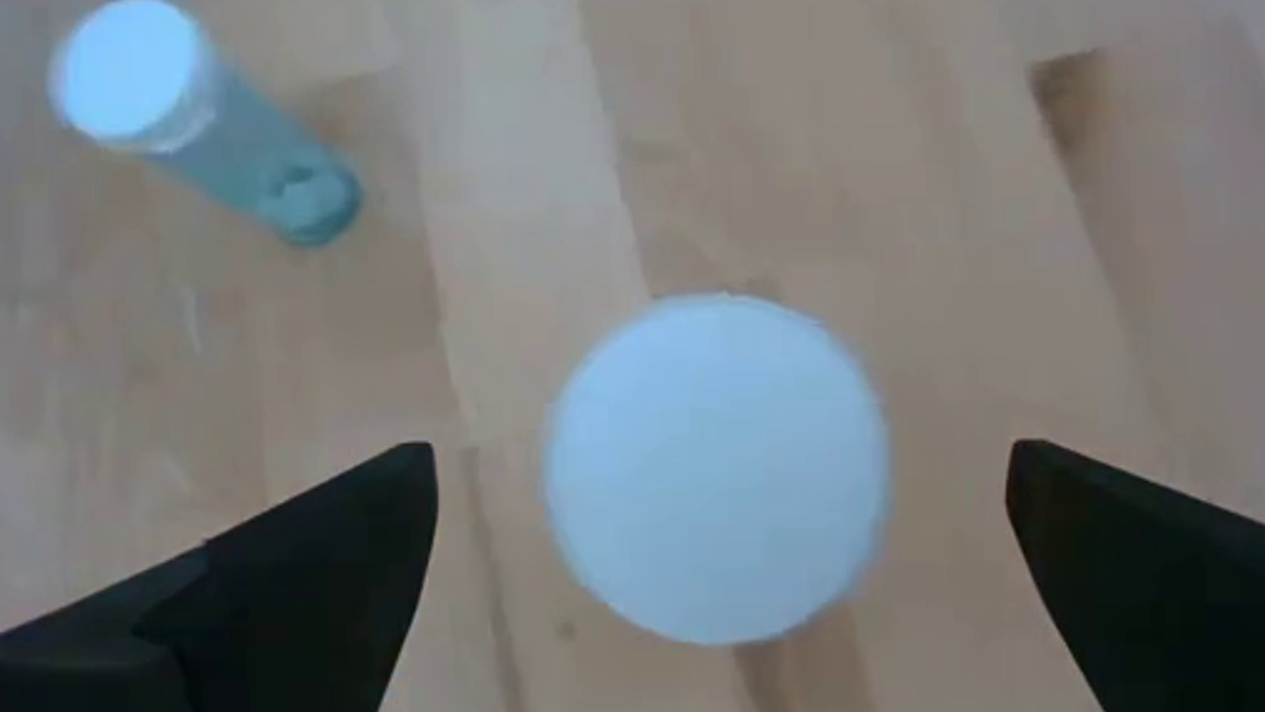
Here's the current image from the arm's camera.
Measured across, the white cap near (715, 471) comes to 4.4 cm.
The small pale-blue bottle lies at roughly 13.3 cm from the camera.
